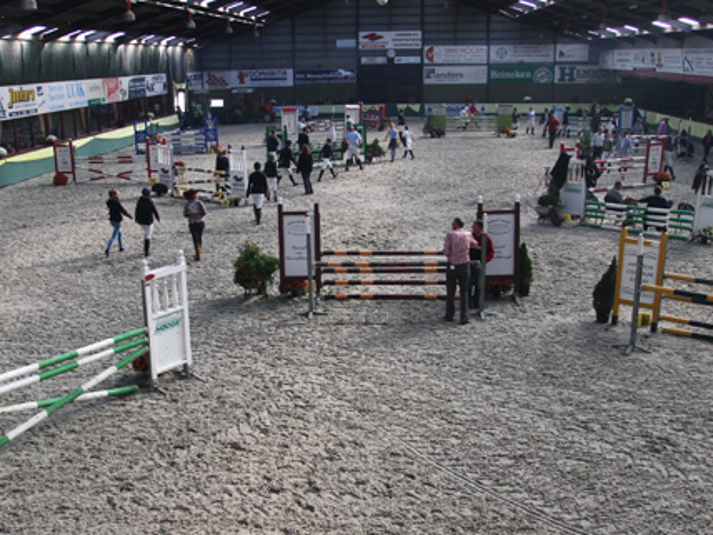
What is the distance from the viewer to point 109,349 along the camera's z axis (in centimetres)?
957

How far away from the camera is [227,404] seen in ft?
31.4

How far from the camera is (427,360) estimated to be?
11.0 meters

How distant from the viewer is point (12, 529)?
6.93m

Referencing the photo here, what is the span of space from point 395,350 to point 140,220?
25.6 ft

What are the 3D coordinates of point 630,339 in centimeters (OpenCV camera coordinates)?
(409, 107, 1145)

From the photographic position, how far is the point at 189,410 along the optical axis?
30.9 ft

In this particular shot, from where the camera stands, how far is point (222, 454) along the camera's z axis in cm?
832

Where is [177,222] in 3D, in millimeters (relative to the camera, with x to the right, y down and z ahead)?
(-4919, -1234, 20759)

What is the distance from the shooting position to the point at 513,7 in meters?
48.1

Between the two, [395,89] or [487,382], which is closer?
[487,382]

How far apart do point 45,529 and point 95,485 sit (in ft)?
2.61

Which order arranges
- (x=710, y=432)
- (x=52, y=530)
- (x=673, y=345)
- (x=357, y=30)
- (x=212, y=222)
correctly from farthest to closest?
(x=357, y=30) > (x=212, y=222) > (x=673, y=345) > (x=710, y=432) > (x=52, y=530)

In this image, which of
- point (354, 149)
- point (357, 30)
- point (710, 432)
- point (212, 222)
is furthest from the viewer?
point (357, 30)

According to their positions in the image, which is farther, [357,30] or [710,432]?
[357,30]

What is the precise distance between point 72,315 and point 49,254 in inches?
199

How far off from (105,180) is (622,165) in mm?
18700

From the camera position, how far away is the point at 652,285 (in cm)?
1174

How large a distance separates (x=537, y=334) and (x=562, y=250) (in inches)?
227

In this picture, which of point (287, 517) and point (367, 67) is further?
point (367, 67)

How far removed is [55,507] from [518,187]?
67.5ft

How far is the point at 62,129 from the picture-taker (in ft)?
114

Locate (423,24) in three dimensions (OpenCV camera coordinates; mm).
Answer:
(4735, -17118, 53804)
